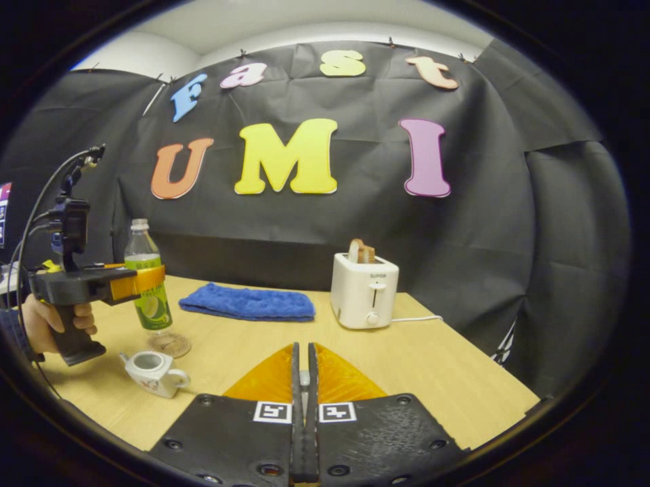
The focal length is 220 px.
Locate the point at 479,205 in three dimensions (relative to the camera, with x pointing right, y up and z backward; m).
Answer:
(0.515, 0.145, -0.580)

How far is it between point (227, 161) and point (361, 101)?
566 millimetres

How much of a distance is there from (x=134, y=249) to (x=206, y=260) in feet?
1.704

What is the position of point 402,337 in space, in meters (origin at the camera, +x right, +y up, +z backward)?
(0.170, -0.224, -0.404)

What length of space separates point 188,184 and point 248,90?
55.6cm

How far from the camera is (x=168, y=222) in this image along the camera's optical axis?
2.347ft

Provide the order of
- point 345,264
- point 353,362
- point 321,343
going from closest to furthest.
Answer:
point 353,362 → point 321,343 → point 345,264

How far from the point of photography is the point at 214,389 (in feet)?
0.686

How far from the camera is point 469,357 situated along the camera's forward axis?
29.0cm

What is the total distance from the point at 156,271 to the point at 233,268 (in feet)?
1.560

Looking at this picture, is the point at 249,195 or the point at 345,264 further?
the point at 249,195

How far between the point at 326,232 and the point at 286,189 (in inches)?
7.97

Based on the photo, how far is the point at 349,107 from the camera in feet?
2.118

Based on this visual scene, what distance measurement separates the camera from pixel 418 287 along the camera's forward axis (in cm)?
66.1

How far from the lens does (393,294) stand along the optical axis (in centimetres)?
43.9

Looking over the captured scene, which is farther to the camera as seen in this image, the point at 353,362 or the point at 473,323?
the point at 473,323

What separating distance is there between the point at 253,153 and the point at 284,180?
180mm

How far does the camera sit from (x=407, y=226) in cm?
63.1

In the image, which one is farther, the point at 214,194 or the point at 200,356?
the point at 214,194

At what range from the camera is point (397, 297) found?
64.6cm

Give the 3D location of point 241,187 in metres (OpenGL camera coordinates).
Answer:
(-0.287, 0.226, -0.695)

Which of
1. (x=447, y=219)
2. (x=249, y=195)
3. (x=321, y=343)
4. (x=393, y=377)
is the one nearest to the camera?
(x=393, y=377)

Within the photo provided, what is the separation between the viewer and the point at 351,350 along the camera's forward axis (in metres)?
0.359
